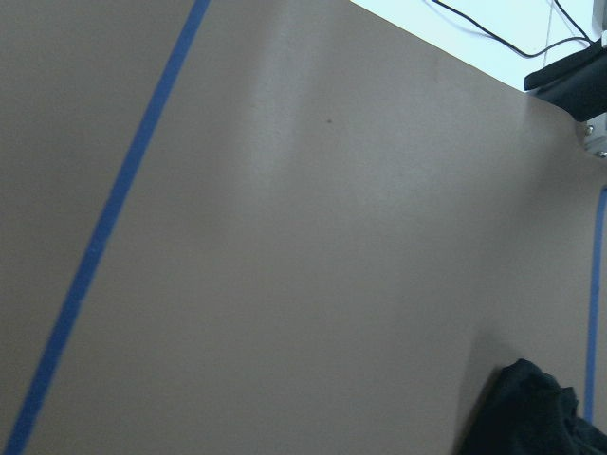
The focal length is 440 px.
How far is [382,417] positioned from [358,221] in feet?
0.46

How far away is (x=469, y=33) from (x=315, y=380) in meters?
0.49

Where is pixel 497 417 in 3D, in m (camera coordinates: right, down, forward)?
(0.141, 0.137, 0.321)

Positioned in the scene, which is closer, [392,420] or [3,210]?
[3,210]

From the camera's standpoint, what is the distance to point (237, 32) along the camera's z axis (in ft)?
1.10

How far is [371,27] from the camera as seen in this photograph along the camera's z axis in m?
0.38

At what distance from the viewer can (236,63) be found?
331 mm

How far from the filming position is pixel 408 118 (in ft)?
1.22

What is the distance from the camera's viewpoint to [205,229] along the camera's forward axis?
0.975 ft

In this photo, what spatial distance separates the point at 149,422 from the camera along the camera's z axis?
26.2 centimetres

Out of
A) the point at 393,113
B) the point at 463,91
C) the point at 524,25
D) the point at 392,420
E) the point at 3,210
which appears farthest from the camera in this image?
the point at 524,25

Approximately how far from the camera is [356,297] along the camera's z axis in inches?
12.55

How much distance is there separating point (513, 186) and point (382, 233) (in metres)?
0.14

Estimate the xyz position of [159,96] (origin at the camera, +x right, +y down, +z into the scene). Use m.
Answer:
(-0.100, -0.093, 0.306)

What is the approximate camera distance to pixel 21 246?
0.854 feet

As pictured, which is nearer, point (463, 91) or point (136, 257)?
point (136, 257)

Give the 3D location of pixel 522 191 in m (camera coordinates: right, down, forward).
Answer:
(0.194, -0.034, 0.393)

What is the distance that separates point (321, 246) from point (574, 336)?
238 mm

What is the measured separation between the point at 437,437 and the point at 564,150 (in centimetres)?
29.3

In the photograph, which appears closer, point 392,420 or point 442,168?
point 392,420

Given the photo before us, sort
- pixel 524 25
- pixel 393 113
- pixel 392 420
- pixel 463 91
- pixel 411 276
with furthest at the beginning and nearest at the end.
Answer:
pixel 524 25, pixel 463 91, pixel 393 113, pixel 411 276, pixel 392 420

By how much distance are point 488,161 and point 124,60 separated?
30.4cm

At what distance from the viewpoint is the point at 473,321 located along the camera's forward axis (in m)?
0.34
